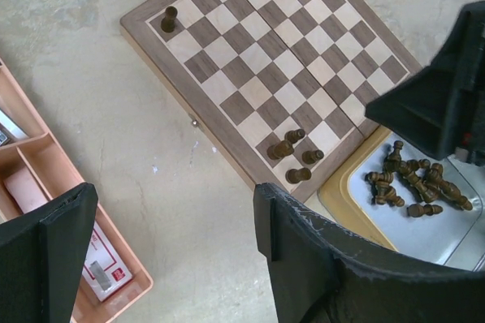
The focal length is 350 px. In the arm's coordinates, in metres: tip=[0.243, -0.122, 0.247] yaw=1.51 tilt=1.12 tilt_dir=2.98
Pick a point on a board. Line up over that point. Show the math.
Board: at (279, 54)
Where the gripper would land: (143, 214)
Offset right in the image ≈ 0.151 m
Offset up in the image ≈ 0.188 m
Image right, in the arm's axes = (cos(yaw), sin(yaw)) = (cos(1.51), sin(1.51)) = (0.061, 0.998)
Image up, in the arm's axes = (-sin(yaw), cos(yaw)) = (-0.998, 0.061)
Move = offset right × image right + offset up × image up = 0.151 × (0.061, 0.998) + 0.188 × (-0.998, 0.061) = (-0.178, 0.162) m
New position = tip + move = (0.243, -0.122) + (-0.178, 0.162) = (0.065, 0.040) m
Distance to move = √((-0.178)² + 0.162²) = 0.241 m
Lined up already (within 0.02 m)? 0.241 ≥ 0.02, so no
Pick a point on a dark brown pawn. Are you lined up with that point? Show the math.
Dark brown pawn: at (171, 12)
Where the gripper would land: (143, 214)
Offset right in the image ≈ 0.016 m
Offset up in the image ≈ 0.203 m
Image right, in the arm's axes = (cos(yaw), sin(yaw)) = (cos(1.51), sin(1.51)) = (0.061, 0.998)
Image up, in the arm's axes = (-sin(yaw), cos(yaw)) = (-0.998, 0.061)
Move = offset right × image right + offset up × image up = 0.016 × (0.061, 0.998) + 0.203 × (-0.998, 0.061) = (-0.202, 0.028) m
New position = tip + move = (0.243, -0.122) + (-0.202, 0.028) = (0.041, -0.094) m
Distance to move = √((-0.202)² + 0.028²) = 0.204 m
Lined up (within 0.02 m)? 0.204 ≥ 0.02, so no
